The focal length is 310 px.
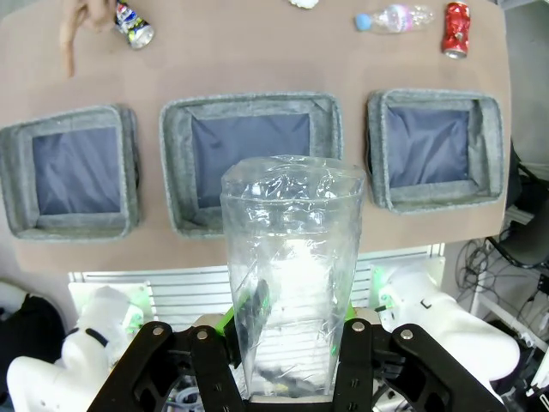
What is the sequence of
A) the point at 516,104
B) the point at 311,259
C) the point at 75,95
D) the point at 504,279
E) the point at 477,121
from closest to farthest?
the point at 311,259 → the point at 75,95 → the point at 477,121 → the point at 516,104 → the point at 504,279

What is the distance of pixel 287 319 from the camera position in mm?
104

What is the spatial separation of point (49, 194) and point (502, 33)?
109.9 centimetres

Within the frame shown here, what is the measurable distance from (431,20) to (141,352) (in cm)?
71.6

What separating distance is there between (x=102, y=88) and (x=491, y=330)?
35.53 inches

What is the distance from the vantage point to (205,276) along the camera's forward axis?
744mm

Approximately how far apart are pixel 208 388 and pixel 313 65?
545 mm

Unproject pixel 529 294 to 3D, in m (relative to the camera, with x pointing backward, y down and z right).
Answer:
(-1.992, 0.731, 2.187)

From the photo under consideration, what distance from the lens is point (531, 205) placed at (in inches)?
50.87

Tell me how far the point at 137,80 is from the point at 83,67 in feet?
0.403

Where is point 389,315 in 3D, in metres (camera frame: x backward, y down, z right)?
(-0.787, 0.288, 0.306)

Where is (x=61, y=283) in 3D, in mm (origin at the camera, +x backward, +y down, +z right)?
(-1435, 415, -1232)

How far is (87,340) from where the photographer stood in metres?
0.524

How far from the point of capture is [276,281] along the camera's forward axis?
0.101 metres

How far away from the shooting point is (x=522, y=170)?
1.351 m

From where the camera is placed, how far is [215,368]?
87mm

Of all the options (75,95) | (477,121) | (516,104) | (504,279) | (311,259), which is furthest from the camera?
(504,279)

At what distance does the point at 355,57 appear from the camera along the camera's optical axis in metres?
0.521

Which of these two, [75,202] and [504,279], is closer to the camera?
[75,202]

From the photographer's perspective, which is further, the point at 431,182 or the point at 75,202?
the point at 431,182

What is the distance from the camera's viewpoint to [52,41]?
434mm

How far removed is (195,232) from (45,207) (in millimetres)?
344

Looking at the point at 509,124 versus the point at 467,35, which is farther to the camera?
the point at 509,124
